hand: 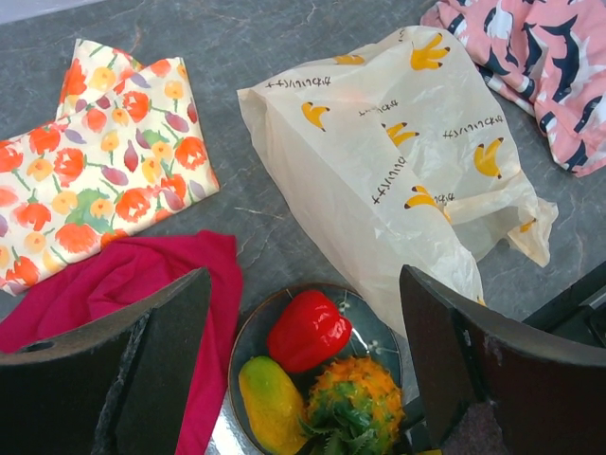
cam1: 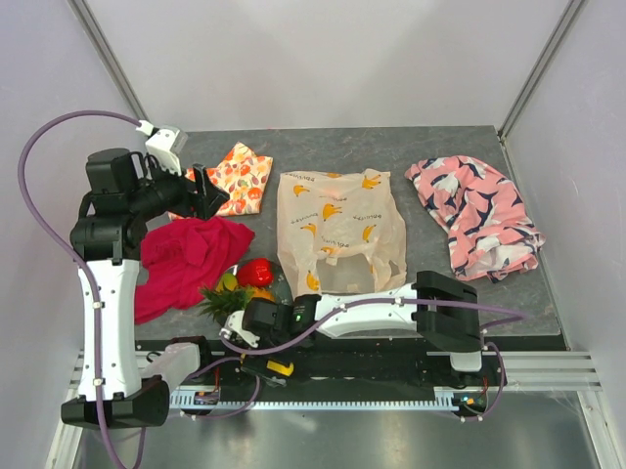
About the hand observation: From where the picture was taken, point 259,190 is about 20.1 inches away.
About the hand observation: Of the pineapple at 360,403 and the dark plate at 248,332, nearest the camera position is the pineapple.
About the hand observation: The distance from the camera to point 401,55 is 19.1 inches.
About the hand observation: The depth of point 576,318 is 22.0 inches.
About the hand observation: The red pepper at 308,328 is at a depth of 15.8 inches.
